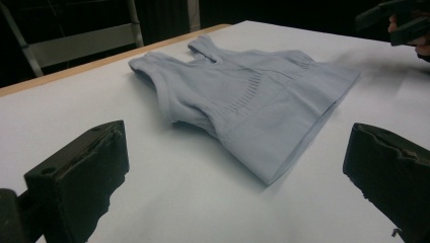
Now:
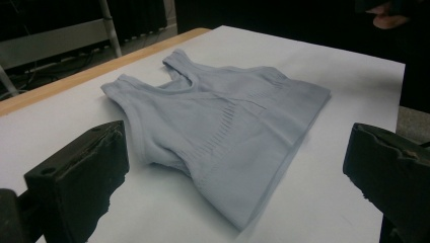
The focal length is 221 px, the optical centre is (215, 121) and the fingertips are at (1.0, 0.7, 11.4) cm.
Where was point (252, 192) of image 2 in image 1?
[279, 150]
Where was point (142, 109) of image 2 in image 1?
[168, 75]
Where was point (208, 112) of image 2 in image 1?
[233, 81]
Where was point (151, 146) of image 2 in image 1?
[176, 104]
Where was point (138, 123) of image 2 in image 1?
[164, 85]
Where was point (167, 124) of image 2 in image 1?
[192, 88]
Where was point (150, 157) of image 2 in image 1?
[175, 114]
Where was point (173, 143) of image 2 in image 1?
[198, 101]
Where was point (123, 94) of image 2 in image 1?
[149, 64]
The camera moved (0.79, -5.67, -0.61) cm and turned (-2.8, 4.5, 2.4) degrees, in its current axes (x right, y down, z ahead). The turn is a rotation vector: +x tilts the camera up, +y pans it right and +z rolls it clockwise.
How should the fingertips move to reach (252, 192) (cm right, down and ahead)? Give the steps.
In image 1: (279, 150)
Lens distortion: small
With the camera's turn undone = (279, 150) rotated by (2.8, -4.5, -2.4) degrees = (261, 136)
Parallax in y = 136 - 192 = -56 px
Pixels from centre = 136 - 121 = 15 px
Depth = (focal length * move down - pixels from centre * move ahead) / parallax = (221 * (-5.67) - 15 * (-0.61)) / (-56) = (-1253.07 - (-9.15)) / (-56) = -1243.92 / (-56) = 22.2 cm
Right of the camera = (x - centre x) * depth / focal length = (252 - 215) * 22.2 / 221 = 3.7 cm
Down from the camera = (y - centre y) * depth / focal length = (192 - 121) * 22.2 / 221 = 7.1 cm
Offset = (right, down, depth) - fingertips = (3.7, 7.1, 22.2) - (1.0, 0.7, 11.4) = (2.7, 6.4, 10.8) cm
Between the fingers? no
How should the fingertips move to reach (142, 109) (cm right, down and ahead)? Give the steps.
In image 1: (168, 75)
Lens distortion: small
With the camera's turn undone = (168, 75) rotated by (2.8, -4.5, -2.4) degrees = (147, 65)
Parallax in y = 65 - 109 = -44 px
Pixels from centre = 65 - 121 = -56 px
Depth = (focal length * move down - pixels from centre * move ahead) / parallax = (221 * (-5.67) - (-56) * (-0.61)) / (-44) = (-1253.07 - 34.16) / (-44) = -1287.23 / (-44) = 29.3 cm
Right of the camera = (x - centre x) * depth / focal length = (142 - 215) * 29.3 / 221 = -9.7 cm
Down from the camera = (y - centre y) * depth / focal length = (109 - 121) * 29.3 / 221 = -1.6 cm
Offset = (right, down, depth) - fingertips = (-9.7, -1.6, 29.3) - (1.0, 0.7, 11.4) = (-10.7, -2.3, 17.9) cm
Between the fingers? no
